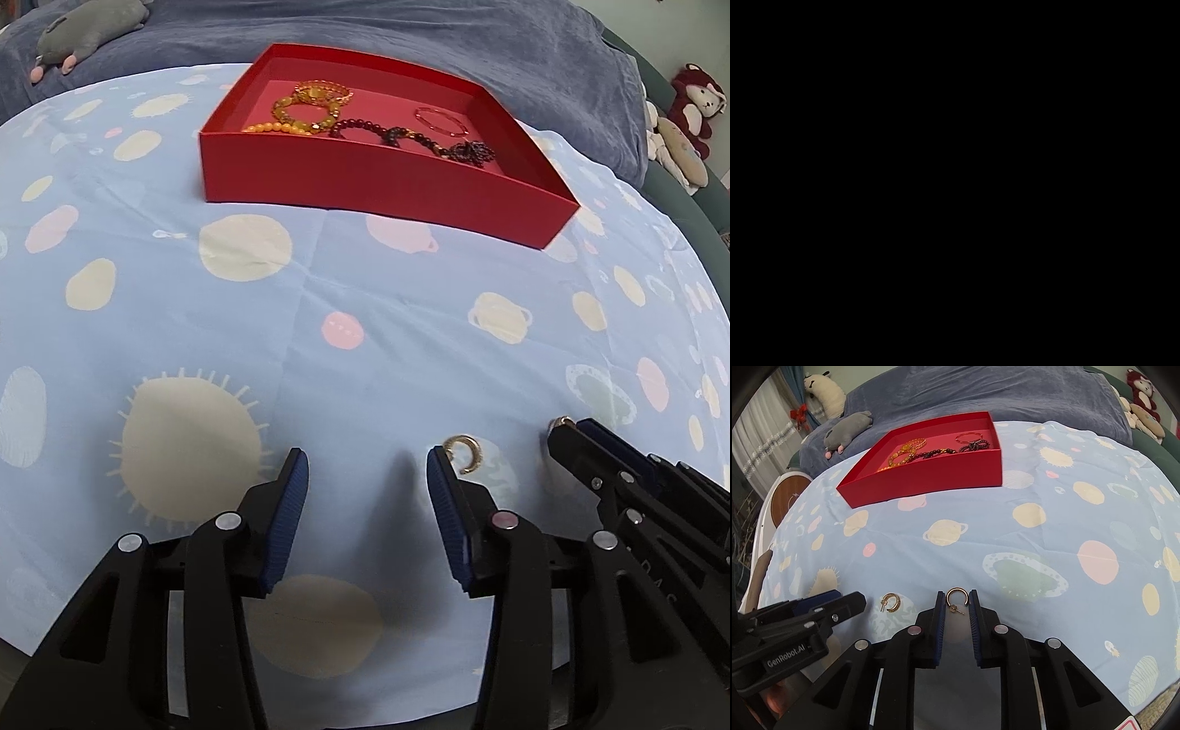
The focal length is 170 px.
From where the picture was taken, the spot at [884, 636] is about 127 mm away.
From where the picture was taken, the spot at [993, 579] is about 136 mm away.
From where the picture was taken, the spot at [1088, 658] is about 83 mm away.
From where the picture was taken, the spot at [847, 520] is about 231 mm away.
From where the picture was taken, the spot at [922, 605] is about 137 mm away.
From where the picture was taken, the spot at [925, 500] is about 208 mm away.
The Euclidean distance from the spot at [1088, 658] to the spot at [925, 500] measures 235 mm.
